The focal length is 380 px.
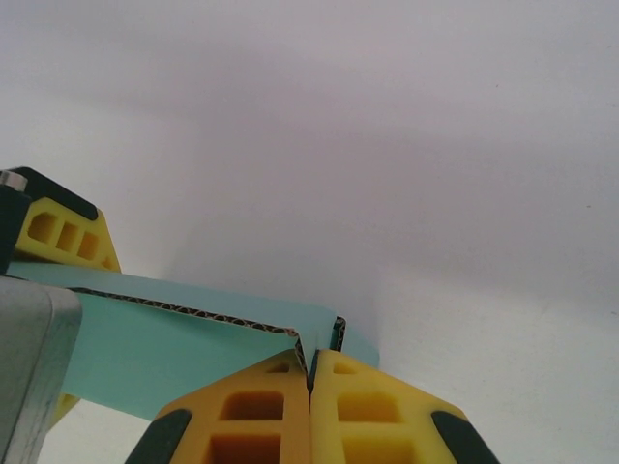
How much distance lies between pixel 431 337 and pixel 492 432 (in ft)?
0.166

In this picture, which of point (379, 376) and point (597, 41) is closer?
point (379, 376)

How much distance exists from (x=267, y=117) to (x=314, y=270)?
0.108m

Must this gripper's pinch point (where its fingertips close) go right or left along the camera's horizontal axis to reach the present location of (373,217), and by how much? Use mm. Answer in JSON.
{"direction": "right", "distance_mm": 35}

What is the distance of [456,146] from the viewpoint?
0.213 meters

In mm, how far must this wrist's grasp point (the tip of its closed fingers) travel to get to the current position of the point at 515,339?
136

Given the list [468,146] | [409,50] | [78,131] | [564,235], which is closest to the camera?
[564,235]

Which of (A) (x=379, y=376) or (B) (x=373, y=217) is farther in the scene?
(B) (x=373, y=217)

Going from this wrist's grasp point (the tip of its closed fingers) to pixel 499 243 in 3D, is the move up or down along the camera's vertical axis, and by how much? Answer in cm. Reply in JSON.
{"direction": "up", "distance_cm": 3.0}

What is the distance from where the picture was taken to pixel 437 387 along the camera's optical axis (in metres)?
0.190

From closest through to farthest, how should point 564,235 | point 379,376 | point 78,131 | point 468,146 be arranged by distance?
point 379,376, point 564,235, point 468,146, point 78,131

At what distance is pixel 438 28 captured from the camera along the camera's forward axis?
0.231 meters

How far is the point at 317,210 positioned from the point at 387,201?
4.2cm

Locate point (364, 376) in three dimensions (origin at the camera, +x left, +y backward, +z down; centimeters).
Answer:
(-1.1, -7.7, 3.0)

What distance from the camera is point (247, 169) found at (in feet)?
0.816

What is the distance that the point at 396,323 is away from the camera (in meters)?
0.202

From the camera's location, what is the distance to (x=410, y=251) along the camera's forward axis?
208 millimetres

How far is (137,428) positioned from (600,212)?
0.287 metres

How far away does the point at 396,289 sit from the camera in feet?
0.675

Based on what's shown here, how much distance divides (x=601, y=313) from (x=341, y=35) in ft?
0.715

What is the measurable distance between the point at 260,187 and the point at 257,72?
0.280ft

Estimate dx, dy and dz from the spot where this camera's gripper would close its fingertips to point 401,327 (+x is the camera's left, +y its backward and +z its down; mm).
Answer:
(-47, -107, 15)

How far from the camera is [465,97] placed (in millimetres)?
217

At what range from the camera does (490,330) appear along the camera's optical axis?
0.619ft

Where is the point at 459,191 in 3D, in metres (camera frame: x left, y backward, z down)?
(-0.081, -0.207, -0.022)

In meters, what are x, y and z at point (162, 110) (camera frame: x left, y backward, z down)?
(0.112, -0.280, -0.090)

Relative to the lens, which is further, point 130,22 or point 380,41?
point 130,22
